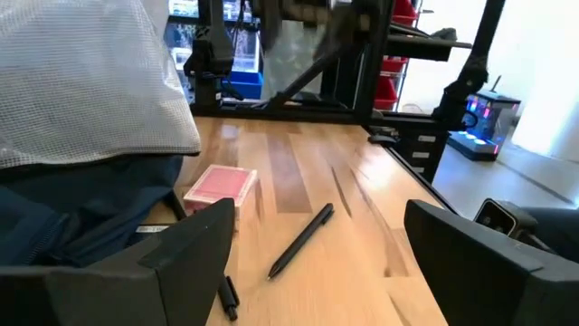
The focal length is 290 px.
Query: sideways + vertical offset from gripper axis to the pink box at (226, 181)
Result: Left 3.7 inches, down 3.6 inches
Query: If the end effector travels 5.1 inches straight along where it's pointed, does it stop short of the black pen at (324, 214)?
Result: Yes
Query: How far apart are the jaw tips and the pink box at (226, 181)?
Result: 11.1 inches
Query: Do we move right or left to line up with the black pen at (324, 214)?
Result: Right
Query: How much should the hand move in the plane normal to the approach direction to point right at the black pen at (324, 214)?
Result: Right 1.1 inches, down 4.6 inches
